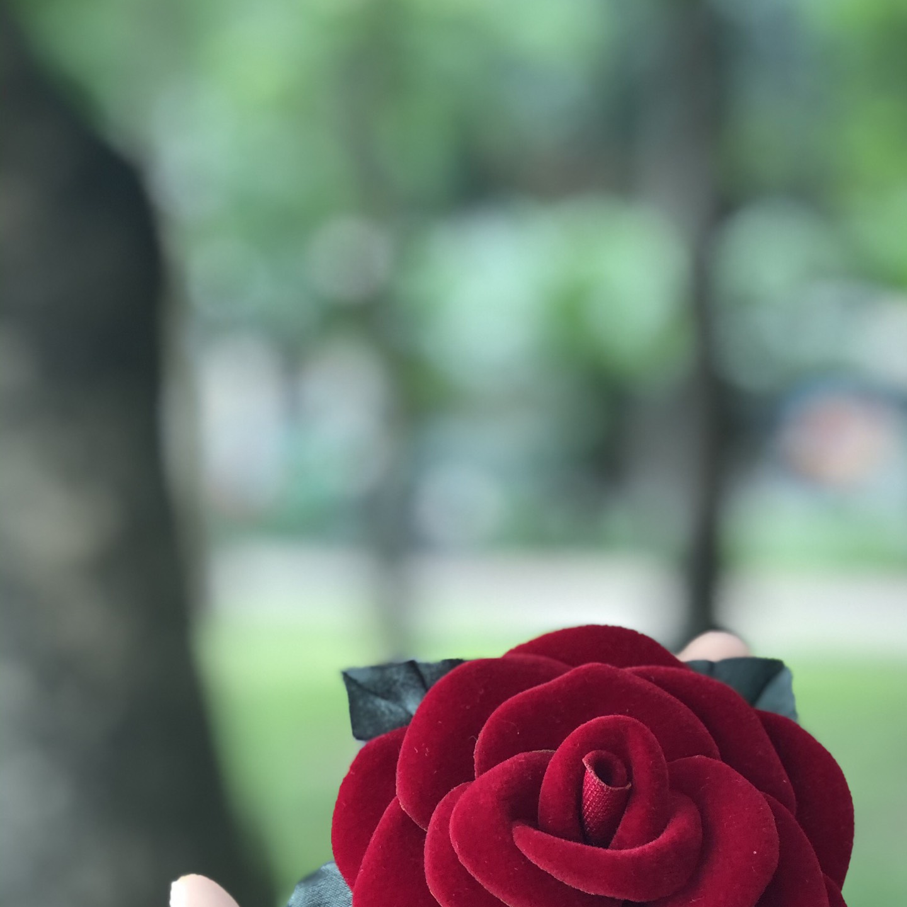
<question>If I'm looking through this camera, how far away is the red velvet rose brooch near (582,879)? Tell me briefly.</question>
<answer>Roughly 25.9 centimeters from the viewpoint.</answer>
